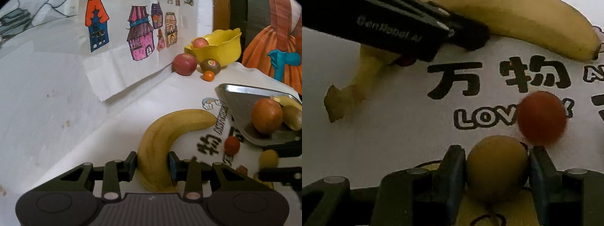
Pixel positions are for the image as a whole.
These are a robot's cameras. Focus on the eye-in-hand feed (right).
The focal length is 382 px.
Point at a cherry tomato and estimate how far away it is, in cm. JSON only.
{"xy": [542, 119], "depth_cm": 18.1}
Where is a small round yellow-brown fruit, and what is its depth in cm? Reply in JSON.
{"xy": [496, 167], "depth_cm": 12.4}
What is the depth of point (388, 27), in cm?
15.9
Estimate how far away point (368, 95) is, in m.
0.215
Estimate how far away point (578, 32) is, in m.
0.232
